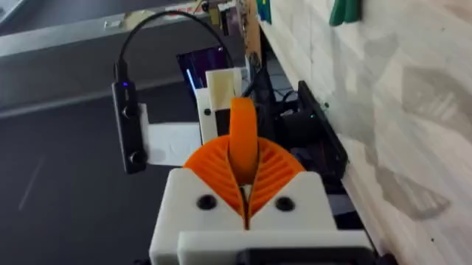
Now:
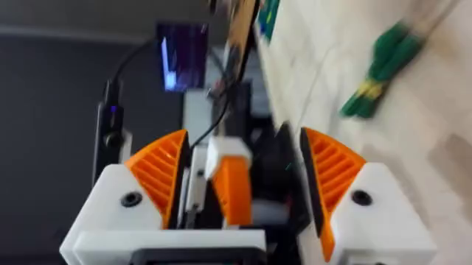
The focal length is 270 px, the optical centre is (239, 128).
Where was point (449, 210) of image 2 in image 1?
[450, 48]
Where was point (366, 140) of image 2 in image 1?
[366, 39]
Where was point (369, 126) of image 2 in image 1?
[363, 27]
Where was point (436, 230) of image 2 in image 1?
[446, 78]
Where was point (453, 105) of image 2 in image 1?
out of view
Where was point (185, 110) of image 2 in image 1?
hidden
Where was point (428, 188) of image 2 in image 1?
[425, 42]
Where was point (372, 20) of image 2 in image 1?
out of view
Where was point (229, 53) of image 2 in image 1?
[250, 63]
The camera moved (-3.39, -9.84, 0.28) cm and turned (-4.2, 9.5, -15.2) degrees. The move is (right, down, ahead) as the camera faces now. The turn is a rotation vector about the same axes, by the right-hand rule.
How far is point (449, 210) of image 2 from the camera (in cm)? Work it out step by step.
Match in image 1: (450, 48)
Lens distortion: small
Corrected for the turn = (450, 48) rotated by (4.2, -9.5, 15.2) degrees = (403, 84)
Parallax in y = 84 - 210 = -126 px
Pixels from centre = 84 - 128 = -44 px
Depth = (focal length * move down - pixels from centre * move ahead) / parallax = (270 * (-9.84) - (-44) * 0.28) / (-126) = (-2656.8 - (-12.32)) / (-126) = -2644.48 / (-126) = 21.0 cm
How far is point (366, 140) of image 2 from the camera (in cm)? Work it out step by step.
Match in image 1: (366, 39)
Lens distortion: small
Corrected for the turn = (366, 39) rotated by (4.2, -9.5, 15.2) degrees = (337, 53)
Parallax in y = 53 - 140 = -87 px
Pixels from centre = 53 - 128 = -75 px
Depth = (focal length * move down - pixels from centre * move ahead) / parallax = (270 * (-9.84) - (-75) * 0.28) / (-87) = (-2656.8 - (-21)) / (-87) = -2635.8 / (-87) = 30.3 cm
